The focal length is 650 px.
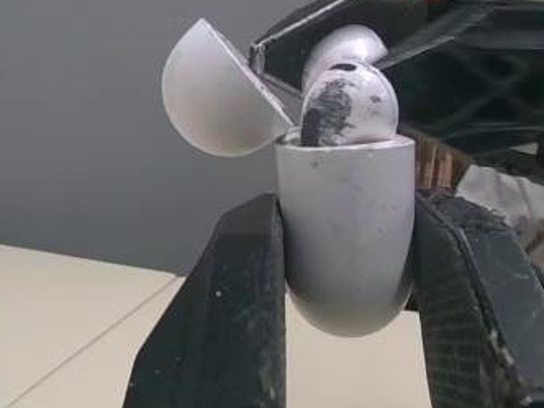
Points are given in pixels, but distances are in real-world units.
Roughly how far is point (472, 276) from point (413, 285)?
0.90 inches

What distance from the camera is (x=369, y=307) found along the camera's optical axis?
0.089 m

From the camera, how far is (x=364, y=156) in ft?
0.274

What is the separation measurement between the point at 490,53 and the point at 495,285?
7.5cm

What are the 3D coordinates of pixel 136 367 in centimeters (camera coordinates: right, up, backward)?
(-1.4, -1.7, -6.7)

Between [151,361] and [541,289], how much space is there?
4.2 centimetres

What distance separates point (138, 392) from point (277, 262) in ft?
0.076

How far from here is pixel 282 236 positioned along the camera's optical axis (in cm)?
9.2

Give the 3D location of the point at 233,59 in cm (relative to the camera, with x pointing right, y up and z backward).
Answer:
(-0.6, 2.3, -10.4)

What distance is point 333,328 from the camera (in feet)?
0.306

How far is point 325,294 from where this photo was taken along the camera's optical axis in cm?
8.9

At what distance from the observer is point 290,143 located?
93 mm

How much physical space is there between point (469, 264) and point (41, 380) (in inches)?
18.13

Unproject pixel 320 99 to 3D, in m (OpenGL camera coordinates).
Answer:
(0.007, 0.015, -0.090)

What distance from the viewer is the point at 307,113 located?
0.092 meters

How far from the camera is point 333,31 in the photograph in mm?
143

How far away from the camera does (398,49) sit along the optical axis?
12.7cm
